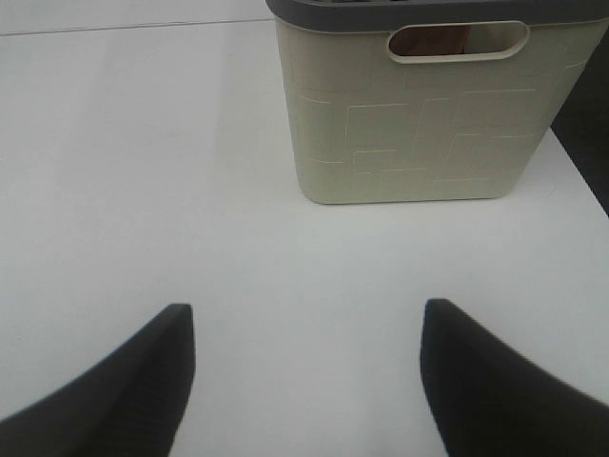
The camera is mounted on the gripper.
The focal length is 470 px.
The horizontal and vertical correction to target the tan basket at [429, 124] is 10.6 cm right and 0.1 cm up.
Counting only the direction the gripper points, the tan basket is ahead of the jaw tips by 28.0 cm.
